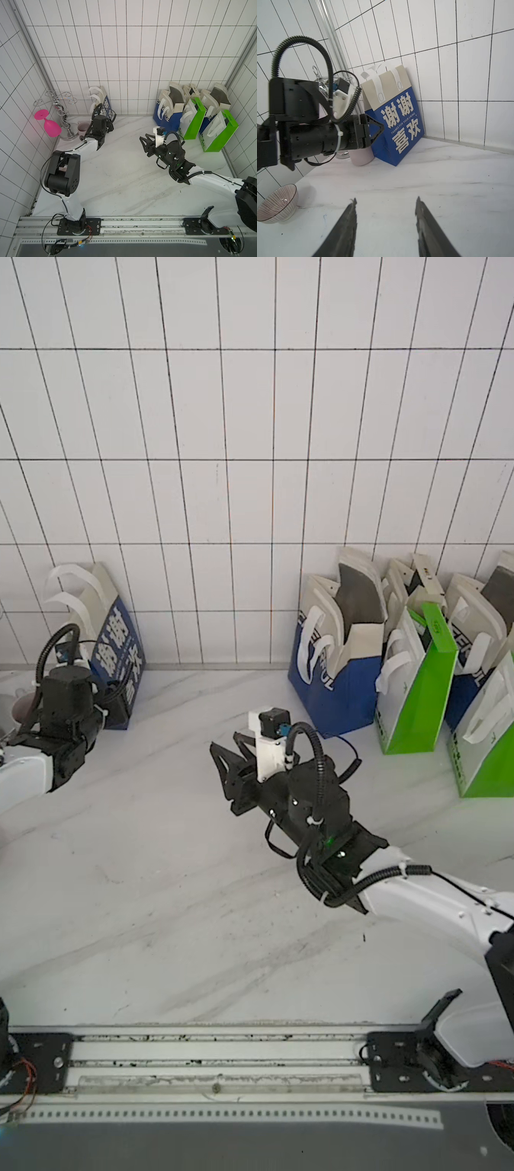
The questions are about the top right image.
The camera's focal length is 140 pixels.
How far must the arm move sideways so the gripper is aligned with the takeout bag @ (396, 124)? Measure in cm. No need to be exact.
right 3
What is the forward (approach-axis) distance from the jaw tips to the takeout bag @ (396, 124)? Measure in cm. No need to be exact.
37
